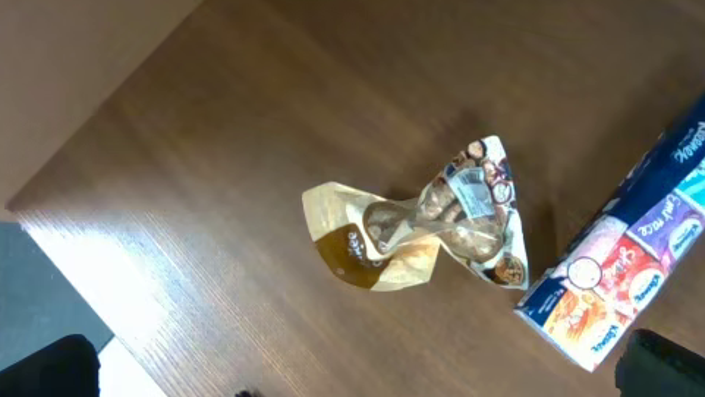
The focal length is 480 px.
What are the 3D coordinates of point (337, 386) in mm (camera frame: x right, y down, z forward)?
(-13, 183, 468)

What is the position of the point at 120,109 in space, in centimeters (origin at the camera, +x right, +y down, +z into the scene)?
(-27.4, -10.7, 58.0)

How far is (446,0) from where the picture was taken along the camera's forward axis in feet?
1.74

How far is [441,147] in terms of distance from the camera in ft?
1.63

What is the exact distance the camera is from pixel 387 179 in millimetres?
501

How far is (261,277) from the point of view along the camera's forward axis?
50.5 cm

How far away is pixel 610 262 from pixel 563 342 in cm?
7.7

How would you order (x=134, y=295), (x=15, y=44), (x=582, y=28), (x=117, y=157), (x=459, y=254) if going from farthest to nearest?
(x=117, y=157), (x=134, y=295), (x=582, y=28), (x=15, y=44), (x=459, y=254)

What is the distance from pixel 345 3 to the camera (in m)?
0.55

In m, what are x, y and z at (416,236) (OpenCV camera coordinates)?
(0.060, 0.035, 0.437)

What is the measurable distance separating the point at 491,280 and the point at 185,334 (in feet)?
1.04

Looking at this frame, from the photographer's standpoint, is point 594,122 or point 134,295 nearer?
point 594,122

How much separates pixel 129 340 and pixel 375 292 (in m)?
0.27

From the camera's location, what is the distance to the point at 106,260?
54.3 centimetres

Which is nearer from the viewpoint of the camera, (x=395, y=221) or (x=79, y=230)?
(x=395, y=221)

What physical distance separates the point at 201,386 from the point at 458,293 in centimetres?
27.6

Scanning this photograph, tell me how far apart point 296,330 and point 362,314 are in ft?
0.23

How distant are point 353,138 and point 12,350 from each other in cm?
141.4

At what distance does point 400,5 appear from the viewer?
1.769ft

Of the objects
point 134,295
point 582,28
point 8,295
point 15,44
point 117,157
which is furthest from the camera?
point 8,295

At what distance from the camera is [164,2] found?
550 mm

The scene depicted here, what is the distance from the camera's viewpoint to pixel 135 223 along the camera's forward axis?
545mm

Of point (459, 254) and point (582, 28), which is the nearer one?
point (459, 254)
